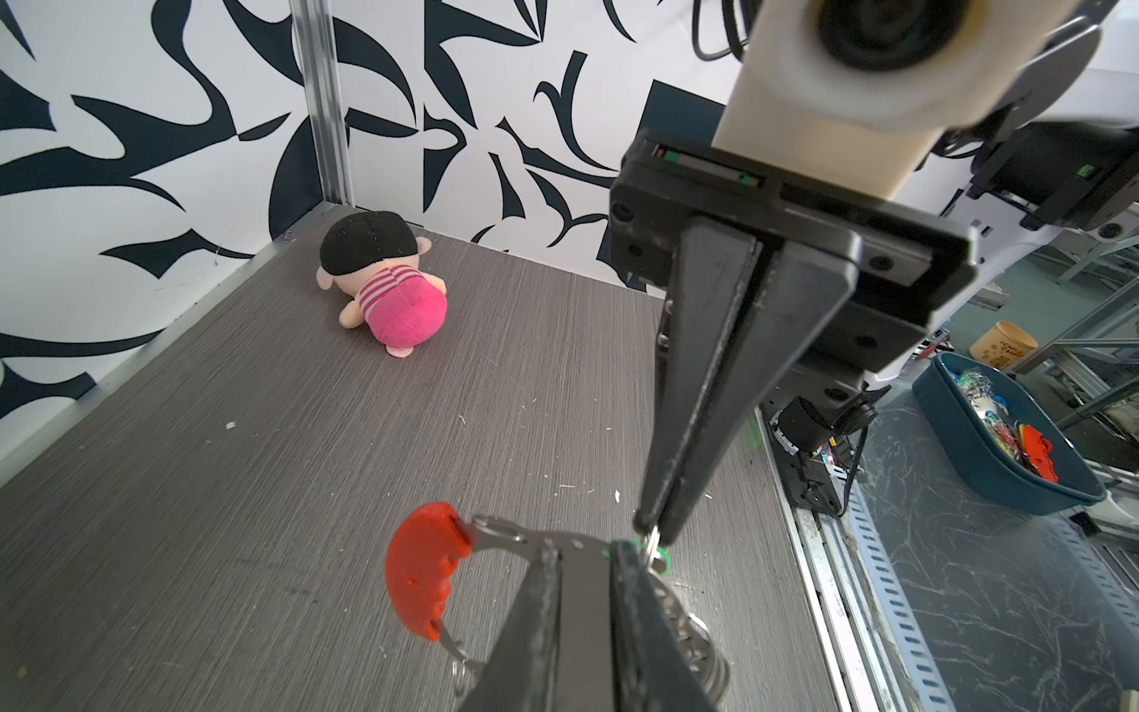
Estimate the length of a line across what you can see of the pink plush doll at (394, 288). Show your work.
Physical size ≈ 17.3 cm
Edges: (326, 235), (441, 326)
Apparent size = sqrt((441 - 326)^2 + (326 - 235)^2) = 147 px
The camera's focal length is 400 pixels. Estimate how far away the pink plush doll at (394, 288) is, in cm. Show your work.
Distance from the camera = focal length * physical size / apparent size = 400 * 17.3 / 147 = 47.1 cm
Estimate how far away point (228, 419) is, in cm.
38.4
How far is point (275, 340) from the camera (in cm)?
45.7
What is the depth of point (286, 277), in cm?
52.3
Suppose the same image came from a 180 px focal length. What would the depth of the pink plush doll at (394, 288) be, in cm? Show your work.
Distance from the camera = focal length * physical size / apparent size = 180 * 17.3 / 147 = 21.2 cm
